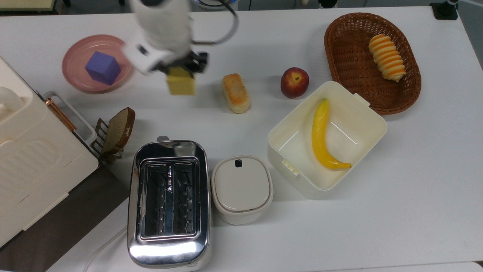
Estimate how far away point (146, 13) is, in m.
0.490
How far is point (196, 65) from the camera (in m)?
0.768
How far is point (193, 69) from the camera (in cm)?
76.5
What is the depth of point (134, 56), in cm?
60.0
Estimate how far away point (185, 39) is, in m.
0.587
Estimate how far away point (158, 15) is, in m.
0.490
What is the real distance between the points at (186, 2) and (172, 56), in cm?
12.1
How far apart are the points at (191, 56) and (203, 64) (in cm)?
3.4
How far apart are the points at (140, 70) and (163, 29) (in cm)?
11.1
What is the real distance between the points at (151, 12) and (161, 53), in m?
0.115
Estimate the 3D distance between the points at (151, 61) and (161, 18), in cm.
11.6
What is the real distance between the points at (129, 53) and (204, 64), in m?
0.172
